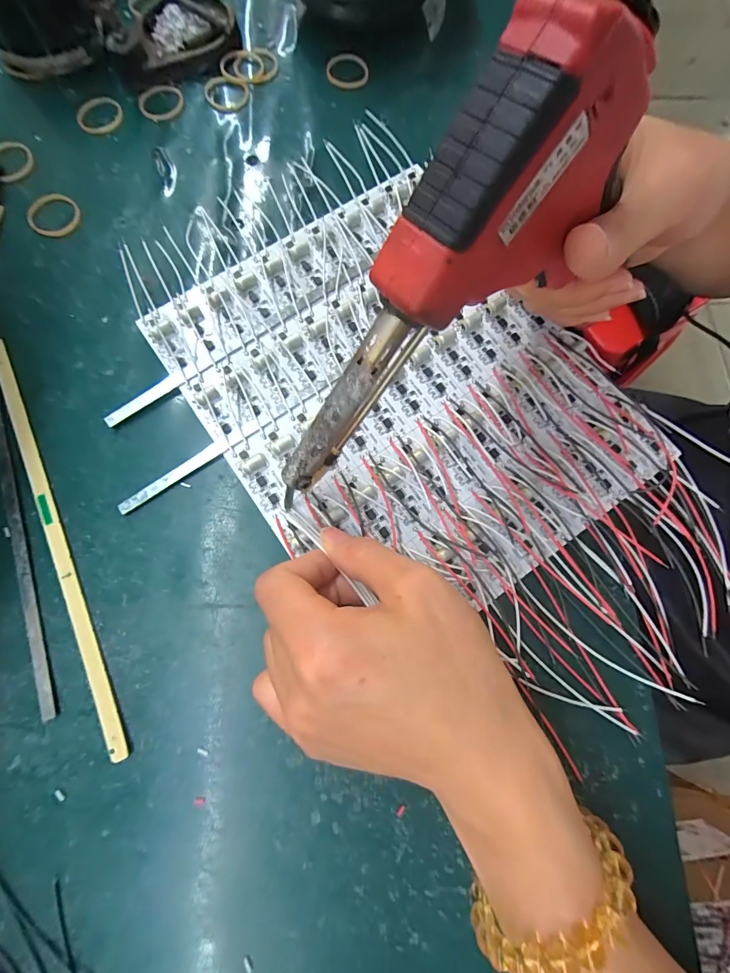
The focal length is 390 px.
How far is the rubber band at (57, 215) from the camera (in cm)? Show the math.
Edge pixels: (26, 215), (81, 215)
Physical size: about 3.4 cm
Size in pixels = 81 - 26 = 55 px
Distance = focal length * physical size / size in pixels = 390 * 3.4 / 55 = 24.1 cm
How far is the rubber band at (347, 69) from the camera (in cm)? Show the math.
Edge pixels: (325, 71), (368, 71)
Physical size: about 3.0 cm
Size in pixels = 368 - 325 = 43 px
Distance = focal length * physical size / size in pixels = 390 * 3.0 / 43 = 27.2 cm
